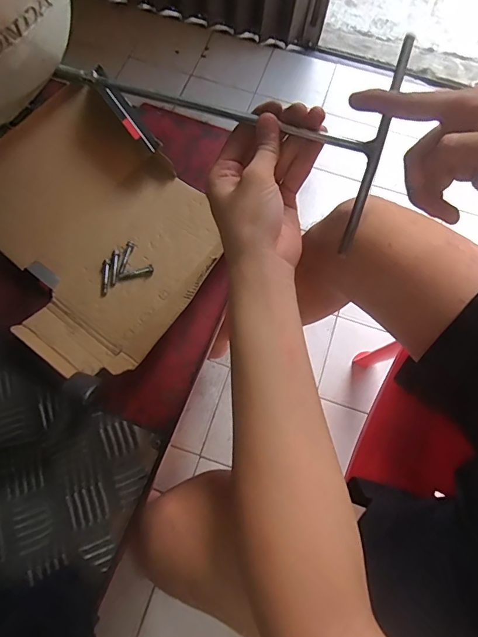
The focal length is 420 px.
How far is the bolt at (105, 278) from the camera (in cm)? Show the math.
Opposite edges: (105, 259), (105, 296)
True span ≈ 4.3 cm
Span in the image = 296 - 259 = 37 px
Depth = focal length × true span / span in the image = 420 × 4.3 / 37 = 48.8 cm
